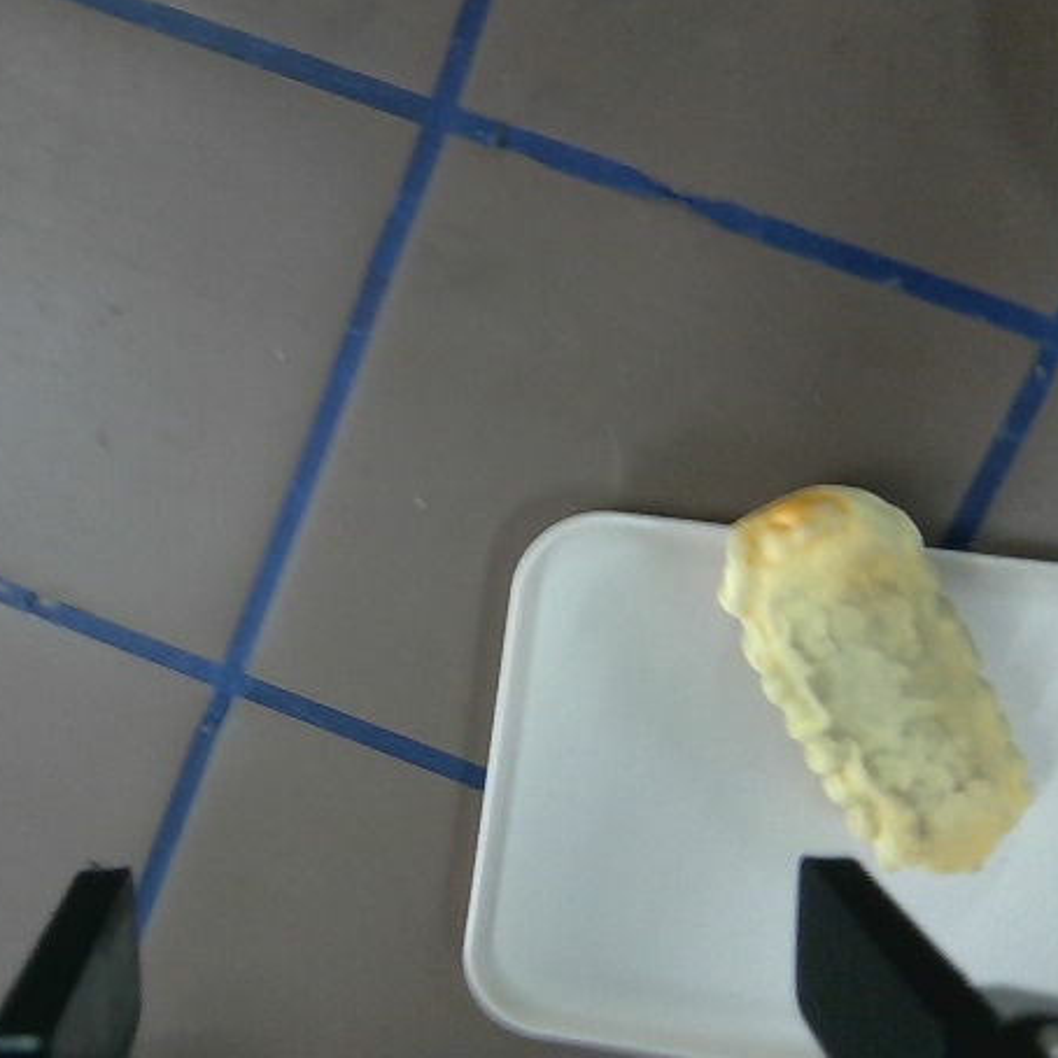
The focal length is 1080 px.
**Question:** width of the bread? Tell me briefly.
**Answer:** Approximately 6.6 centimetres.

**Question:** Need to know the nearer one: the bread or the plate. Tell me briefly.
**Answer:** The bread is the nearer one.

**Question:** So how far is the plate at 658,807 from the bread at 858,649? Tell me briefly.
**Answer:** I get 11.1 centimetres.

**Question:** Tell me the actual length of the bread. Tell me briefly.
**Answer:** Roughly 14.7 centimetres.

